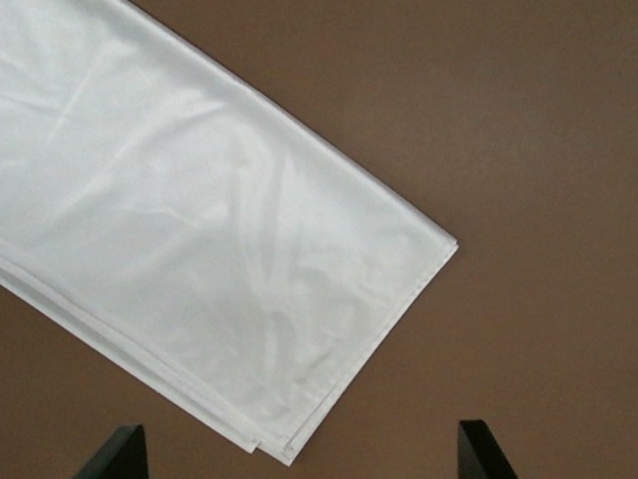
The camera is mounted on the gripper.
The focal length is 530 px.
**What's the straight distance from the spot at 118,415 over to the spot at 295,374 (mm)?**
224

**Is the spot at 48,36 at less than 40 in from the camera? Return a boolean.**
true

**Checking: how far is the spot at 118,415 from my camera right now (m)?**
0.650

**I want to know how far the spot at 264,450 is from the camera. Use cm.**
64.1

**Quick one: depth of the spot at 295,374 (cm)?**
62.6

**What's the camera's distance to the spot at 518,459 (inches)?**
24.5

